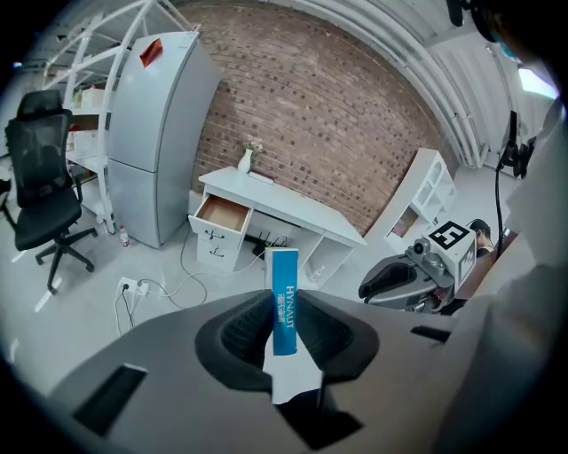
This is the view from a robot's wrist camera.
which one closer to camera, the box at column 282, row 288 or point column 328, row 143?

box at column 282, row 288

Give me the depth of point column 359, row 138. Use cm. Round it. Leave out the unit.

116

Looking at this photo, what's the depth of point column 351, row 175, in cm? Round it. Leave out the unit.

138

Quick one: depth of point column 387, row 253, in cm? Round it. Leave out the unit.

137

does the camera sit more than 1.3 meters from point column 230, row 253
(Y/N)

N.

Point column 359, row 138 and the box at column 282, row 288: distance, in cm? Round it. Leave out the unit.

165

